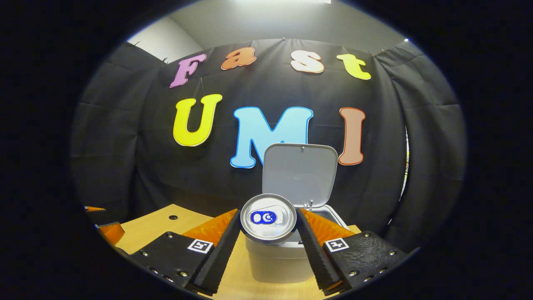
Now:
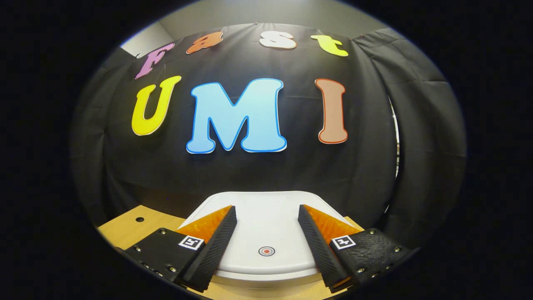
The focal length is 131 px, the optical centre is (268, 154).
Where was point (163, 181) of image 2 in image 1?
[203, 186]
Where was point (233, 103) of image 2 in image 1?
[271, 128]
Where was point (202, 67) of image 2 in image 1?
[241, 89]
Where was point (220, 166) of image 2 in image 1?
[258, 178]
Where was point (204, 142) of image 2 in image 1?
[246, 159]
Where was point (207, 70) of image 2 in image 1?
[246, 91]
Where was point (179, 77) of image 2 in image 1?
[220, 96]
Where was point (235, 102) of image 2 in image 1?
[273, 128]
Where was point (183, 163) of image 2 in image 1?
[225, 173]
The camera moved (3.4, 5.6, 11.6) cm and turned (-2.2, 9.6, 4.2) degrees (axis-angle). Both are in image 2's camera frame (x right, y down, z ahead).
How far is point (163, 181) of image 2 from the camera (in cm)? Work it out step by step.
Match in image 1: (203, 186)
Lens distortion: too large to triangulate
Depth ≈ 41.2 cm
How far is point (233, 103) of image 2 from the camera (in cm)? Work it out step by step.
Match in image 1: (271, 128)
Lens distortion: too large to triangulate
Depth ≈ 39.7 cm
